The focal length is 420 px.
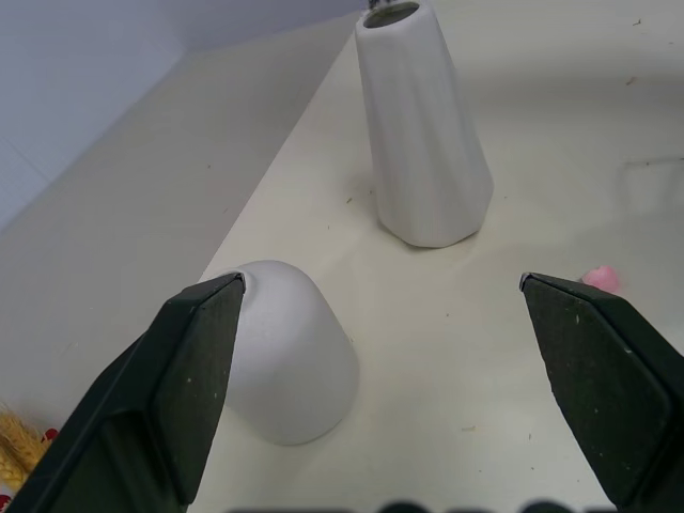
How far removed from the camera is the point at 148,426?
0.060 meters

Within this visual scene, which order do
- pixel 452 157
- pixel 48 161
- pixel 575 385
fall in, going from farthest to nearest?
pixel 48 161
pixel 452 157
pixel 575 385

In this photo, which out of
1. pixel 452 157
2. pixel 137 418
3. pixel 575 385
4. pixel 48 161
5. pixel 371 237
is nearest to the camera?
pixel 137 418

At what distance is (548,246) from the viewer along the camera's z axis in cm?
26.8

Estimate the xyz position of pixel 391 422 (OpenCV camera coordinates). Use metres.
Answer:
(0.027, 0.089, 0.228)

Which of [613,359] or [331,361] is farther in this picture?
[331,361]

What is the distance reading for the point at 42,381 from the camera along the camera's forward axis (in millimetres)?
342

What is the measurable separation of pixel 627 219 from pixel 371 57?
187mm

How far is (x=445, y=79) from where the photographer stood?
0.226m

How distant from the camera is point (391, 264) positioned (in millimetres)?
302

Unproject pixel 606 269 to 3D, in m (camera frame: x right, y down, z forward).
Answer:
(0.150, 0.006, 0.237)

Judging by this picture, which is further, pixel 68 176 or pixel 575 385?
pixel 68 176

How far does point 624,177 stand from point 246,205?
0.317 meters

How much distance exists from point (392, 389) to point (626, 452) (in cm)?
17.9

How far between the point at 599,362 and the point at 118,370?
8.0 centimetres

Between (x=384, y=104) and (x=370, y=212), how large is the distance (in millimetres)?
124

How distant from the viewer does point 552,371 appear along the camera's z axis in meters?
0.093

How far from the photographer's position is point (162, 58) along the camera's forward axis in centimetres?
80.0

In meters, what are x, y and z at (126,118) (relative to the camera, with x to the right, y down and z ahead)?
(-0.384, -0.252, 0.747)

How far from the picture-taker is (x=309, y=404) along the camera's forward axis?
216 millimetres

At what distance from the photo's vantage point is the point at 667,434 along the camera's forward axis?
60 mm

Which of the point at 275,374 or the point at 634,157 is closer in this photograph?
the point at 275,374

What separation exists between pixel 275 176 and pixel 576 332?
0.388m
